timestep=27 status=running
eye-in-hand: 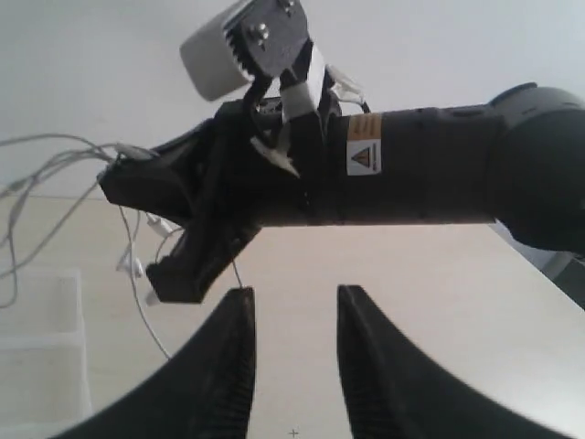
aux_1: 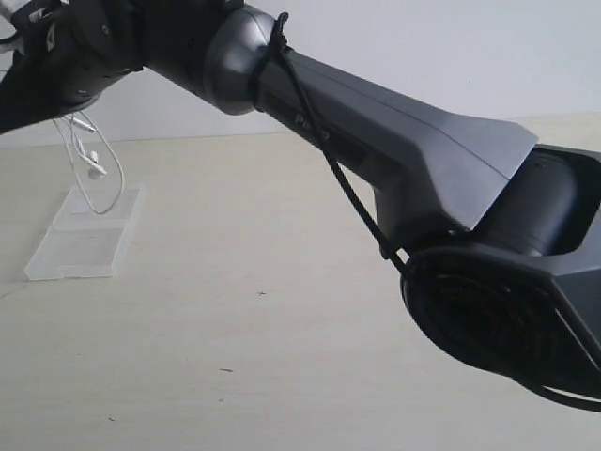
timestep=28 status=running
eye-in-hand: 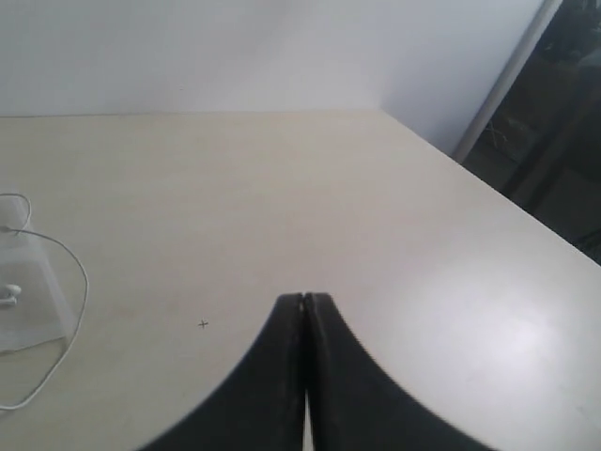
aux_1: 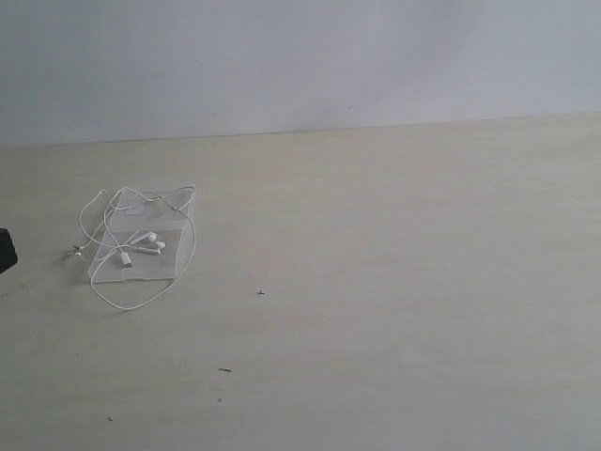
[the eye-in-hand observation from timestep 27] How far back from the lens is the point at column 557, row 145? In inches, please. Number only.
8.1
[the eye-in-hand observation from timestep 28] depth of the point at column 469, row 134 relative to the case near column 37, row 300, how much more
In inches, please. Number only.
44.4
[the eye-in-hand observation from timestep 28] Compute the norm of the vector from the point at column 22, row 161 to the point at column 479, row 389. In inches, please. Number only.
22.3
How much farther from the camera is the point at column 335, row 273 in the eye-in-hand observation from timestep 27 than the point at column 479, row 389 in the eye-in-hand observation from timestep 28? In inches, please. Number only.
8.3
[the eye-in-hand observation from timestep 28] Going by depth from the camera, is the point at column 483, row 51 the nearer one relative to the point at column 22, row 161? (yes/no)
No.
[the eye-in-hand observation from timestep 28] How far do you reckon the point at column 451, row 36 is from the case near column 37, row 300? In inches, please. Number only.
40.6
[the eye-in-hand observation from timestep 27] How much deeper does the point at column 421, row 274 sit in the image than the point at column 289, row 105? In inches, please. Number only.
21.9
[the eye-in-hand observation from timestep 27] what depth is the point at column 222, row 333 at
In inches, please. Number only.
3.6
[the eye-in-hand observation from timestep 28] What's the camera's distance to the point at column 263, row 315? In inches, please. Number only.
18.5
